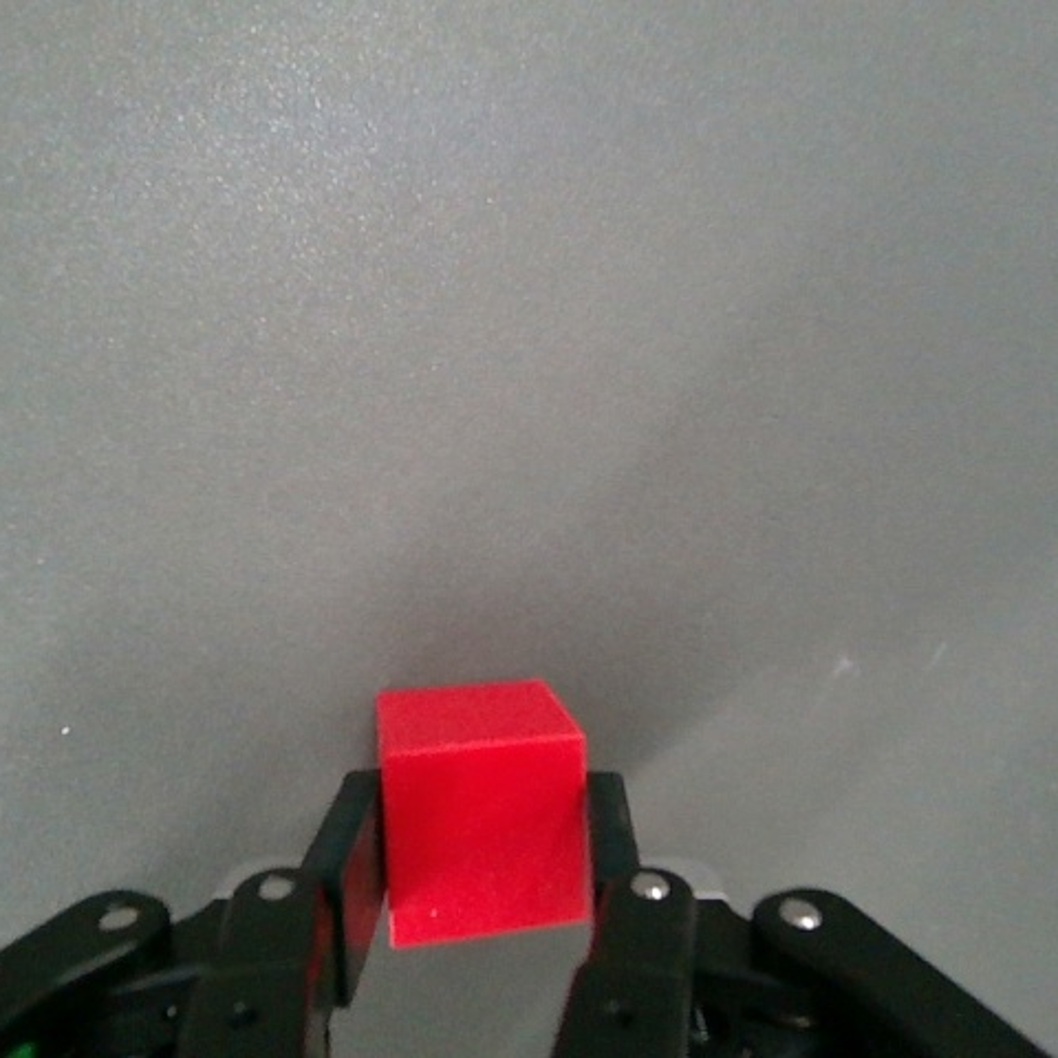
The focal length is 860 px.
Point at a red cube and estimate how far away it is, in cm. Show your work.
Location: (483, 761)
Edge pixels: (478, 686), (493, 933)
Size in the image = sqrt((493 - 478)^2 + (933 - 686)^2) = 247 px
True size: about 4.5 cm
Distance from the camera = focal length * true size / size in the image = 860 * 4.5 / 247 = 15.7 cm
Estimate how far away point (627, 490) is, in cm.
18.1
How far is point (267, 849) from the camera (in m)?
0.170
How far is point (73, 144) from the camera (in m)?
0.153
